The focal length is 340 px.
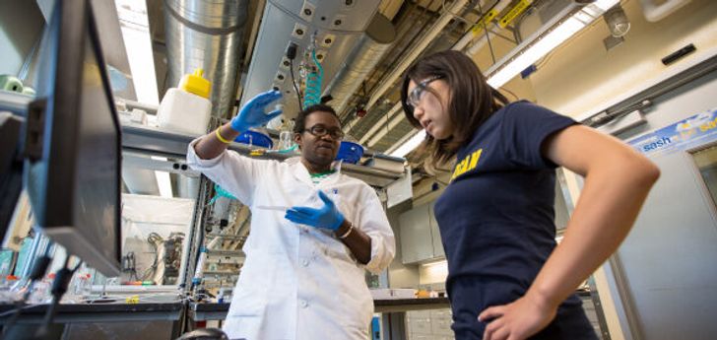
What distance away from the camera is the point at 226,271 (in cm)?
392

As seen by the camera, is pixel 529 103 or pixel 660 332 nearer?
pixel 529 103

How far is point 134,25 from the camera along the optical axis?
1.70 meters

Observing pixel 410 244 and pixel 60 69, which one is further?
pixel 410 244

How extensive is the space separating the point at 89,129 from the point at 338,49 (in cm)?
178

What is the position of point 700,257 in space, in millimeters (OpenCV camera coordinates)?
(1931, 495, 1923)

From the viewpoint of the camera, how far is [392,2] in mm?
2883

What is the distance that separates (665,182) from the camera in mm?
2117

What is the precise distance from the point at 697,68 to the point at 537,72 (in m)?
1.31

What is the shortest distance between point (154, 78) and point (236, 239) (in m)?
2.44

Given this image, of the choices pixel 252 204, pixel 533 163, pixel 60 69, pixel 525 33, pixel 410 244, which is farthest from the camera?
pixel 410 244

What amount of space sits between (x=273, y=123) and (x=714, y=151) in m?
2.87

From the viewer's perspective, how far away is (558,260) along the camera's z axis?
1.68 ft

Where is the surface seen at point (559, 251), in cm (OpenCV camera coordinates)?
(31, 12, 52)

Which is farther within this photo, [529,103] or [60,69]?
[529,103]

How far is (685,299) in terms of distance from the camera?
6.44 feet

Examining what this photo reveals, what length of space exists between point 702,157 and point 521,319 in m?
2.31

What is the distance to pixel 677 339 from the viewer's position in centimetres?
199

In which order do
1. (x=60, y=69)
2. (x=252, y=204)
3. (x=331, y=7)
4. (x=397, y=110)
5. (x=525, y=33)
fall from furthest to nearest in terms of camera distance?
(x=397, y=110) > (x=525, y=33) > (x=331, y=7) > (x=252, y=204) > (x=60, y=69)

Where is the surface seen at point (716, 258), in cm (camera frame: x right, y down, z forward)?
(196, 49, 187)

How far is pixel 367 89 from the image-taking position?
395 cm

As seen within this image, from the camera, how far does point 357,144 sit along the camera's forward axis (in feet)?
6.28

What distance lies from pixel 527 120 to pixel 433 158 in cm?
45
